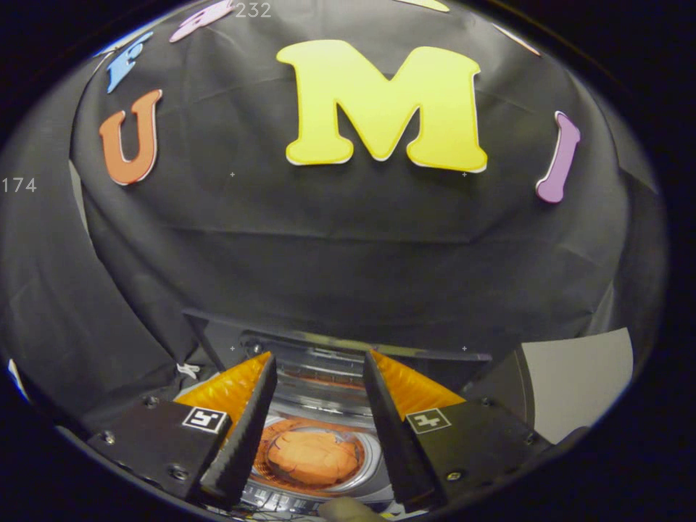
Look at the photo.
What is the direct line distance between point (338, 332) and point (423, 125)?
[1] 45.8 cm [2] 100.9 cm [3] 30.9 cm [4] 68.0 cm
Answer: 4
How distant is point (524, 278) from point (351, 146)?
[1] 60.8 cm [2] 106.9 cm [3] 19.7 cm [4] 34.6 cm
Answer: 1
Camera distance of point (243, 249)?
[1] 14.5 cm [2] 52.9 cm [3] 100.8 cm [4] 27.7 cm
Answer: 2
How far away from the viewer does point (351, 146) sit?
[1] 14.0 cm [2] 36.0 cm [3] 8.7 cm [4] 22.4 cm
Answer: 2
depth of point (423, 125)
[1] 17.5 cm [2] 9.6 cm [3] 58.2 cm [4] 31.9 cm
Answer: 4
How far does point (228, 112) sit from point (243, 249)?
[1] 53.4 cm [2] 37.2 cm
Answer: 2
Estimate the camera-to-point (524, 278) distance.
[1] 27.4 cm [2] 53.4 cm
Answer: 2
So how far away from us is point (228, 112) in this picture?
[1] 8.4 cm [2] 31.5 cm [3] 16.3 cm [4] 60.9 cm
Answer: 2
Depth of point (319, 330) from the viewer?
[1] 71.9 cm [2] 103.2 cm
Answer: 1
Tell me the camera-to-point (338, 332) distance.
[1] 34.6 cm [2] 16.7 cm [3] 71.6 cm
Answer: 3
